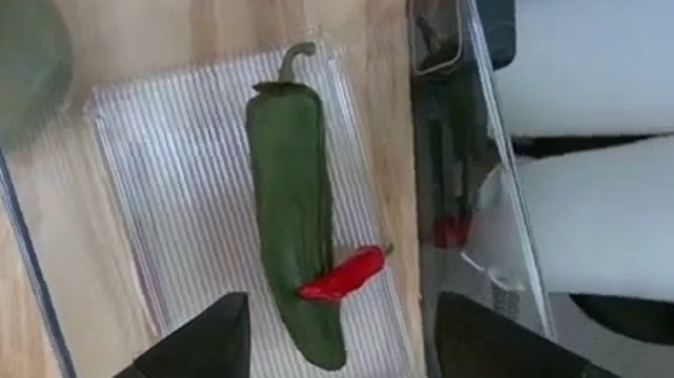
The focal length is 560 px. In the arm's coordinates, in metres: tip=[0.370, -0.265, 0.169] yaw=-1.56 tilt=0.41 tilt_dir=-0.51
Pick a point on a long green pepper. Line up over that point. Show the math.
Long green pepper: pixel (296, 219)
Spot straight below the gripper: (241, 264)
Error right in the image ≈ 0.019 m
Error up in the image ≈ 0.022 m
Image right, in the arm's axes = (cos(yaw), sin(yaw)) = (cos(-1.56), sin(-1.56)) = (0.011, -1.000)
Image up, in the arm's axes = (-sin(yaw), cos(yaw)) = (1.000, 0.011)
Move = error right · image right + error up · image up = 0.019 · (0.011, -1.000) + 0.022 · (1.000, 0.011) = (0.022, -0.019) m
Target = tip + move = (0.370, -0.265) + (0.022, -0.019) = (0.392, -0.284) m
Distance to move = √(0.022² + (-0.019)²) = 0.029 m
Lined up to begin with (within 0.02 m)? 0.029 ≥ 0.02, so no
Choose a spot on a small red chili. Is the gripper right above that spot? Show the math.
Small red chili: pixel (343, 274)
Spot straight below the gripper: (241, 264)
Error right in the image ≈ 0.041 m
Error up in the image ≈ -0.002 m
Image right, in the arm's axes = (cos(yaw), sin(yaw)) = (cos(-1.56), sin(-1.56)) = (0.011, -1.000)
Image up, in the arm's axes = (-sin(yaw), cos(yaw)) = (1.000, 0.011)
Move = error right · image right + error up · image up = 0.041 · (0.011, -1.000) + (-0.002) · (1.000, 0.011) = (-0.002, -0.041) m
Target = tip + move = (0.370, -0.265) + (-0.002, -0.041) = (0.368, -0.306) m
Distance to move = √((-0.002)² + (-0.041)²) = 0.041 m
Lined up (within 0.02 m)? 0.041 ≥ 0.02, so no
